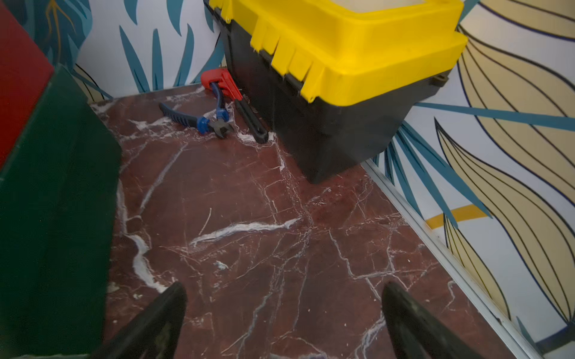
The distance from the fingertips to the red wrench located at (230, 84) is 395 mm.
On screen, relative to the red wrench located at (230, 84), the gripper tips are lower.
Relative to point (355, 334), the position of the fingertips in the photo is higher.
